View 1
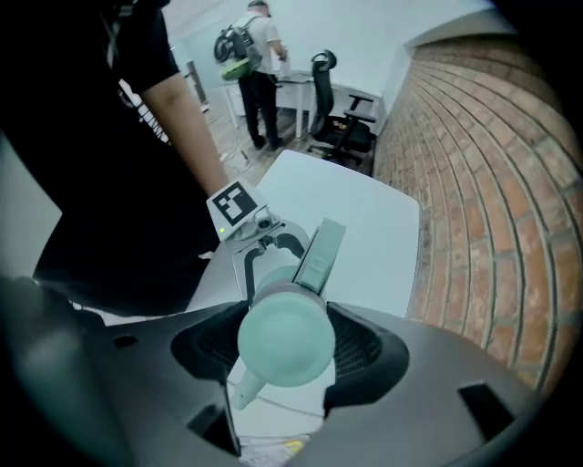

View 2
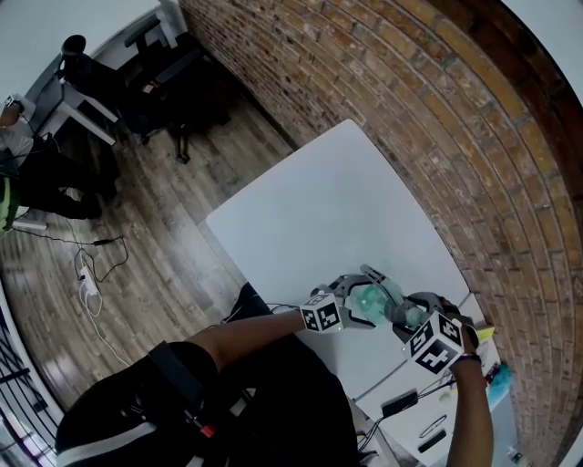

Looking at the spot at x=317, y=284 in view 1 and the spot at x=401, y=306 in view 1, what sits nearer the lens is the spot at x=317, y=284 in view 1.
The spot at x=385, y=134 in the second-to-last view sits 113.8 centimeters from the camera.
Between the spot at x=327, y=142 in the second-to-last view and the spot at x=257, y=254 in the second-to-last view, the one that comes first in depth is the spot at x=257, y=254 in the second-to-last view.
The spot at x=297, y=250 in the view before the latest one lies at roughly 24.8 centimeters from the camera.
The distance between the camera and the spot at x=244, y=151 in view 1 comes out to 157.8 centimeters.
